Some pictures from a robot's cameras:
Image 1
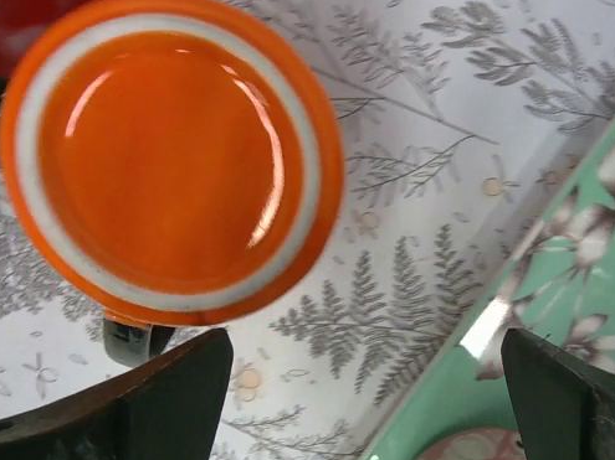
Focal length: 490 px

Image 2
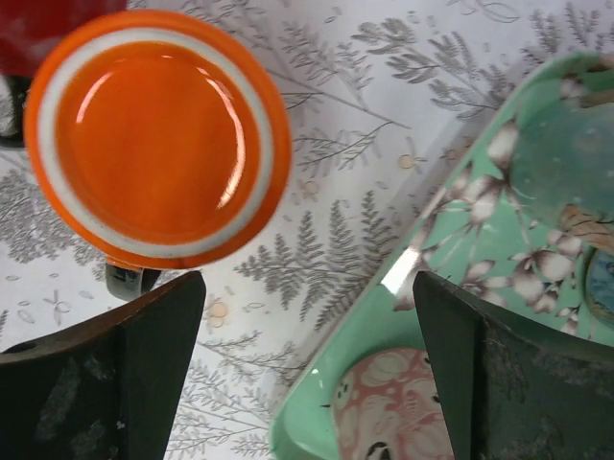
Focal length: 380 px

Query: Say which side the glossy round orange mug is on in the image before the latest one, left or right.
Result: left
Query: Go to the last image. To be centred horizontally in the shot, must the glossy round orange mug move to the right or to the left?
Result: right
